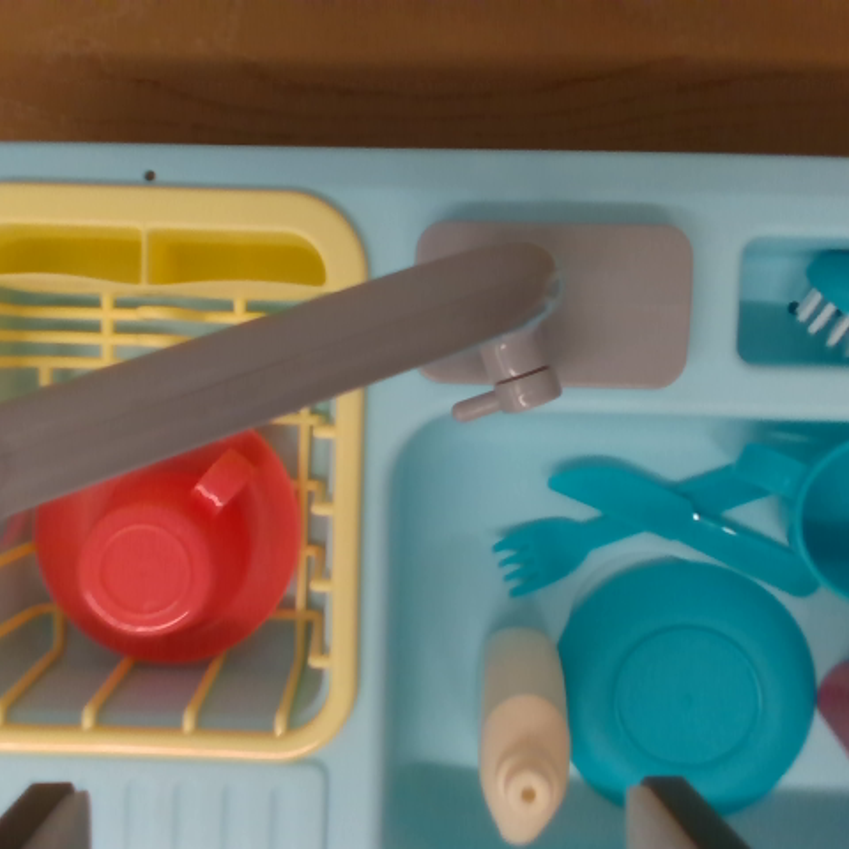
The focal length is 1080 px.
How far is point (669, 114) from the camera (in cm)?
44.1
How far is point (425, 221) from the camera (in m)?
0.35
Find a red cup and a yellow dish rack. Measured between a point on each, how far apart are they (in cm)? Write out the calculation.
Red cup: at (170, 558), depth: about 36.4 cm
Yellow dish rack: at (53, 282), depth: about 36.3 cm
Gap across the image: about 10.1 cm
Depth gap = 36.4 - 36.3 = 0.1 cm
Total distance = sqrt(gap across the image^2 + depth gap^2) = sqrt(10.1^2 + 0.1^2) = 10.1 cm
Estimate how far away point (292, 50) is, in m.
0.45
